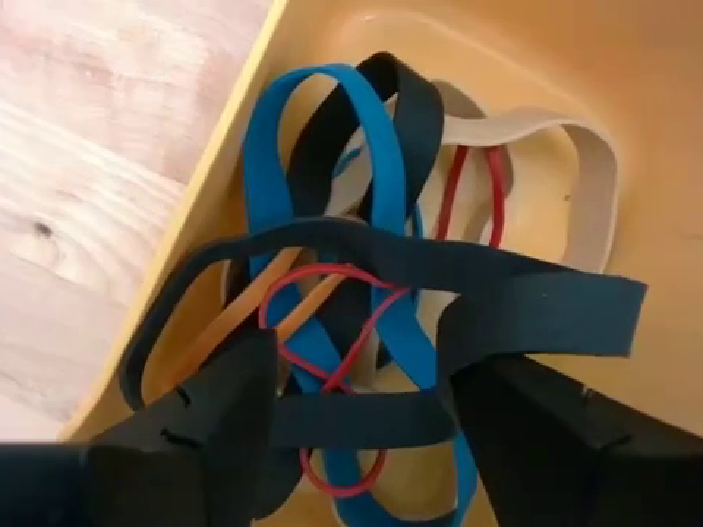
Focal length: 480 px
In the plane normal to the approach direction, the tool must move to align with the half-hidden yellow bin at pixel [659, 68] by 3 inches right and 2 inches up.
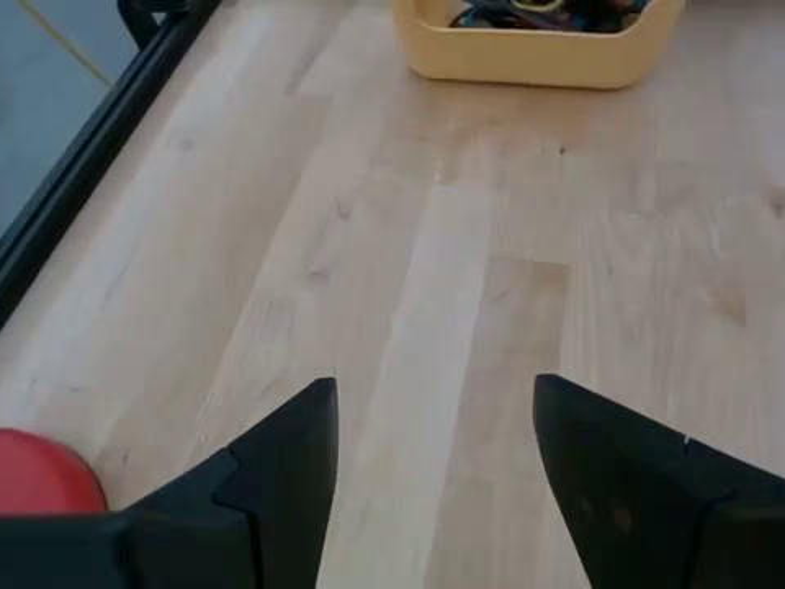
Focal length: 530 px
In the plane normal to the approach direction, the tool must move to align with the half-hidden yellow bin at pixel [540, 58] by 4 inches right and 3 inches up.
